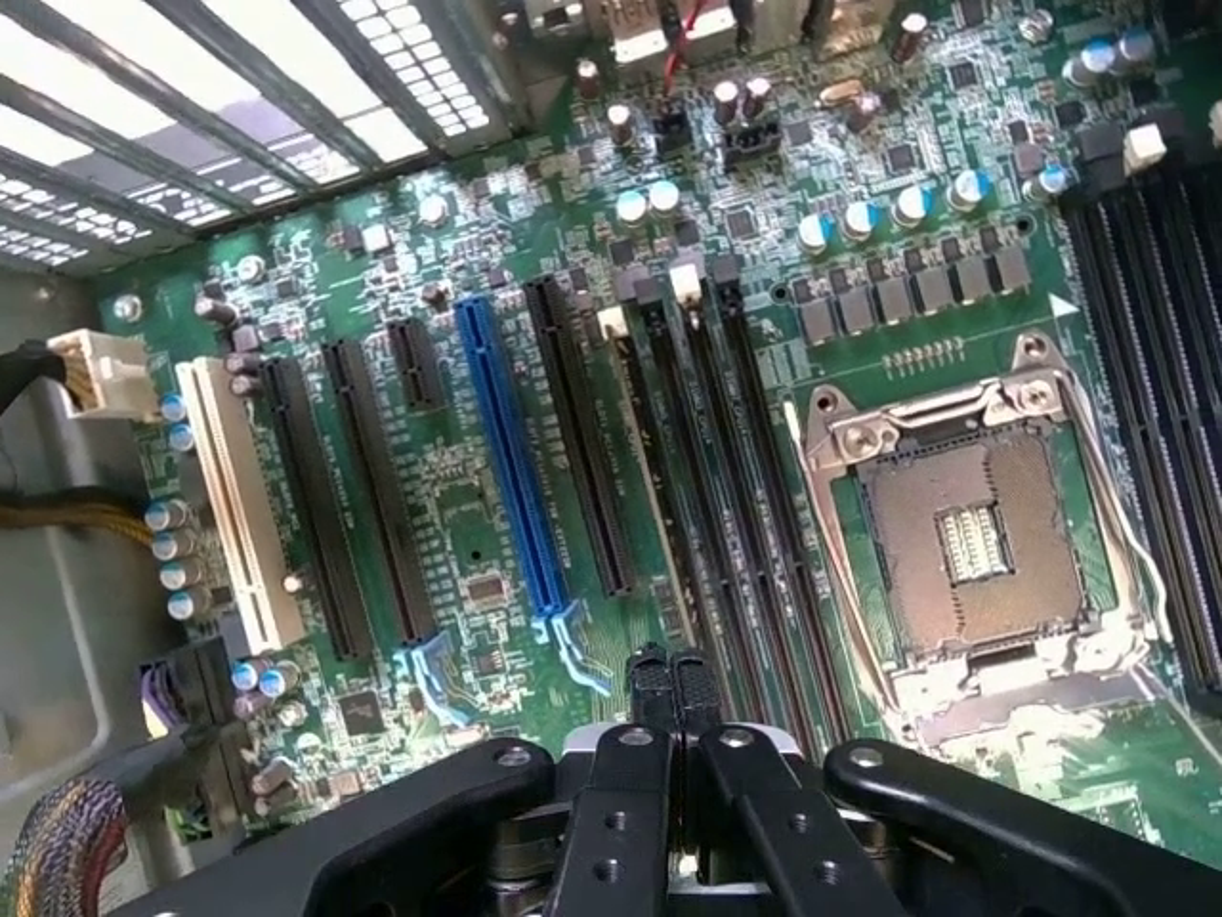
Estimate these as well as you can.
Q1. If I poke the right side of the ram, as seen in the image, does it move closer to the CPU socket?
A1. No.

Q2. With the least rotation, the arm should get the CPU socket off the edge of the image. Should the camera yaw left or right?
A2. Left.

